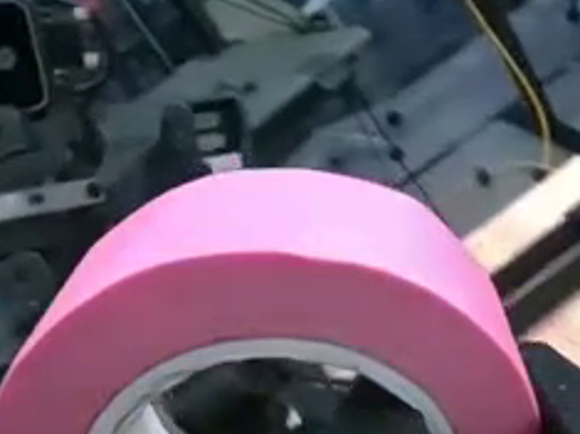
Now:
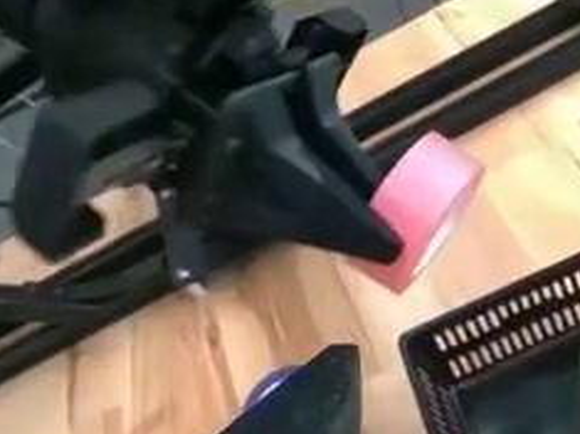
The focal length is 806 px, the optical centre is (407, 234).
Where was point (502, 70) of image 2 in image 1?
[526, 287]
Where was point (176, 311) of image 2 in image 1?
out of view
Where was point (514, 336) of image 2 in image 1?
out of view
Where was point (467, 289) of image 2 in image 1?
out of view
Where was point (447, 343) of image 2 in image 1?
out of view
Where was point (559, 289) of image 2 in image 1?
out of view
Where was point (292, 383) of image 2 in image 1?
on the gripper
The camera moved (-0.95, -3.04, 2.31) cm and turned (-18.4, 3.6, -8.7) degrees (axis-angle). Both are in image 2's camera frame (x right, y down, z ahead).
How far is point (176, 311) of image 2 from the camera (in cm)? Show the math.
Same point in image 1: out of view, so can't triangulate
Depth by eye ≈ 63.2 cm
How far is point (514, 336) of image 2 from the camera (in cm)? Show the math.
Same point in image 1: out of view, so can't triangulate
Depth by eye ≈ 47.7 cm
